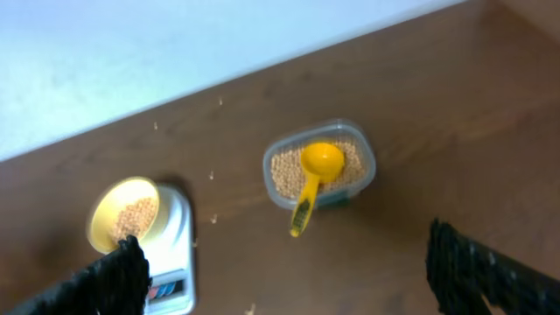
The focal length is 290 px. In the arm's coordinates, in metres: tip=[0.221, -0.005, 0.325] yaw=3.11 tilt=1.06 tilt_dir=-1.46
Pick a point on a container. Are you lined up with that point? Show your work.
Container: at (339, 128)
Where the gripper would land, going straight down: below the image
Error right in the image ≈ 0.033 m
Error up in the image ≈ 0.265 m
Image right, in the arm's axes = (cos(yaw), sin(yaw)) = (cos(3.11), sin(3.11)) = (-1.000, 0.032)
Image up, in the arm's axes = (-sin(yaw), cos(yaw)) = (-0.032, -1.000)
Move = error right × image right + error up × image up = 0.033 × (-1.000, 0.032) + 0.265 × (-0.032, -1.000) = (-0.041, -0.264) m
New position = tip + move = (0.221, -0.005) + (-0.041, -0.264) = (0.180, -0.269) m
Distance to move = √((-0.041)² + (-0.264)²) = 0.267 m
Lined up (within 0.02 m)? 0.267 ≥ 0.02, so no
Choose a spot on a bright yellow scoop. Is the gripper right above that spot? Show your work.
Bright yellow scoop: at (321, 154)
Where the gripper would land, going straight down: below the image
Error right in the image ≈ 0.001 m
Error up in the image ≈ 0.226 m
Image right, in the arm's axes = (cos(yaw), sin(yaw)) = (cos(3.11), sin(3.11)) = (-1.000, 0.032)
Image up, in the arm's axes = (-sin(yaw), cos(yaw)) = (-0.032, -1.000)
Move = error right × image right + error up × image up = 0.001 × (-1.000, 0.032) + 0.226 × (-0.032, -1.000) = (-0.008, -0.226) m
New position = tip + move = (0.221, -0.005) + (-0.008, -0.226) = (0.213, -0.231) m
Distance to move = √((-0.008)² + (-0.226)²) = 0.226 m
Lined up (within 0.02 m)? 0.226 ≥ 0.02, so no
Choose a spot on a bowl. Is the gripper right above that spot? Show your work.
Bowl: at (135, 188)
Where the gripper would land, going straight down: below the image
Error right in the image ≈ -0.309 m
Error up in the image ≈ 0.198 m
Image right, in the arm's axes = (cos(yaw), sin(yaw)) = (cos(3.11), sin(3.11)) = (-1.000, 0.032)
Image up, in the arm's axes = (-sin(yaw), cos(yaw)) = (-0.032, -1.000)
Move = error right × image right + error up × image up = -0.309 × (-1.000, 0.032) + 0.198 × (-0.032, -1.000) = (0.303, -0.208) m
New position = tip + move = (0.221, -0.005) + (0.303, -0.208) = (0.524, -0.213) m
Distance to move = √(0.303² + (-0.208)²) = 0.368 m
Lined up (within 0.02 m)? 0.368 ≥ 0.02, so no
